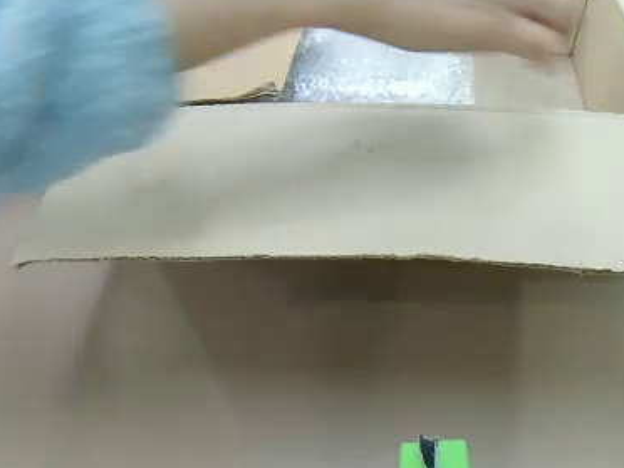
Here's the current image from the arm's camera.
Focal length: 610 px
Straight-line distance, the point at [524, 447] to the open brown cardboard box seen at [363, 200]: 16.0 centimetres.
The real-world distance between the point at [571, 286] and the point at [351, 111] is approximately 17.8 centimetres.
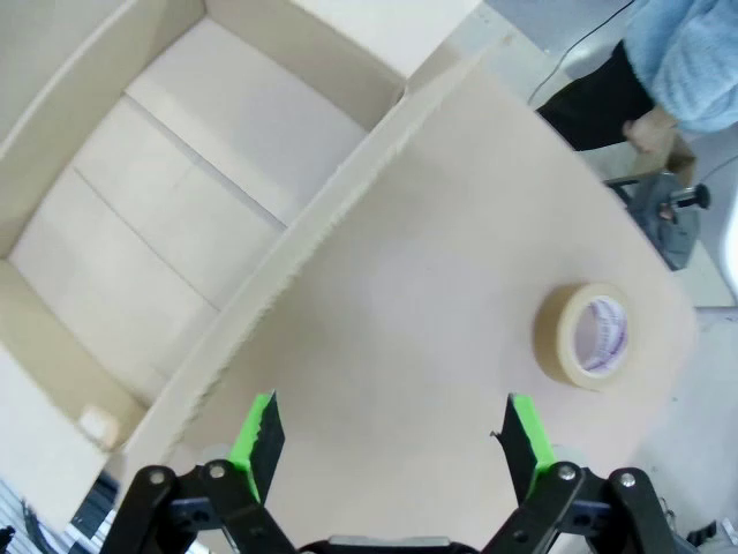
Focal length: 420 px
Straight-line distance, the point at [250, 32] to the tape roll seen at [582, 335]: 47.5 centimetres.
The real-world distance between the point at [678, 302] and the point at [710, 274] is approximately 172.8 centimetres.
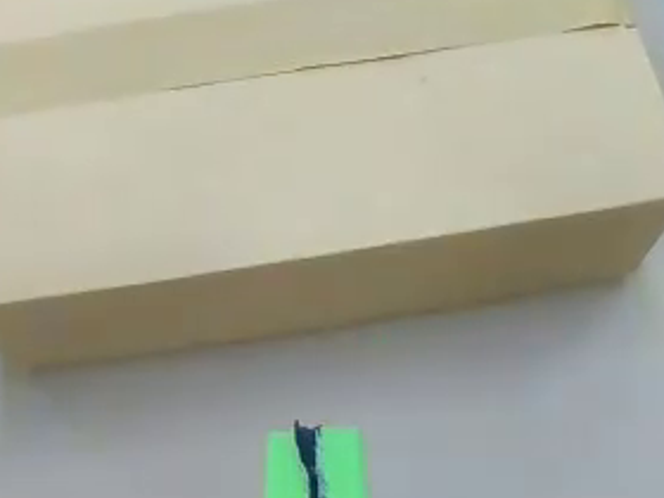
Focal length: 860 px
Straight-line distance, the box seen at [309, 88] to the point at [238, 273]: 9.8 centimetres.
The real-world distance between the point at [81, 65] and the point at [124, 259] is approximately 11.2 centimetres.
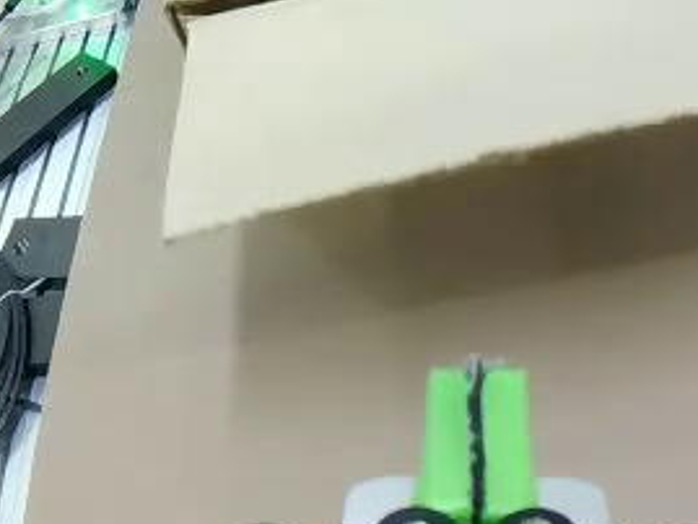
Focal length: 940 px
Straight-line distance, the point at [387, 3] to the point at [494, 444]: 27.8 centimetres.
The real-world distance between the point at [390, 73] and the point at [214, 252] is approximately 15.1 centimetres.
